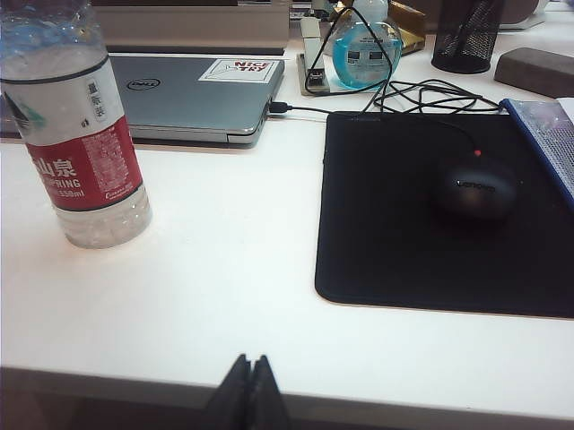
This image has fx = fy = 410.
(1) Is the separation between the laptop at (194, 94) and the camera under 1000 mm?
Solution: yes
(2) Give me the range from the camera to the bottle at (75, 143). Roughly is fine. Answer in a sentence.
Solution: The depth is 252 mm.
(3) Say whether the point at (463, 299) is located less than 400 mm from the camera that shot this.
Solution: yes
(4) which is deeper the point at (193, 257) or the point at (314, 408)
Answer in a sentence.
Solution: The point at (193, 257) is the more distant one.
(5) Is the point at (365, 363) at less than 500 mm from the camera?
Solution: yes
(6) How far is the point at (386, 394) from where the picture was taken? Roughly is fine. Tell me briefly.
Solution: Roughly 208 mm from the viewpoint.
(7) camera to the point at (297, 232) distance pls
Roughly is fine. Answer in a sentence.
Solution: It's roughly 311 mm from the lens.
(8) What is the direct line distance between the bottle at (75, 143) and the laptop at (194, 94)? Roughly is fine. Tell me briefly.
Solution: Best guess: 248 mm.
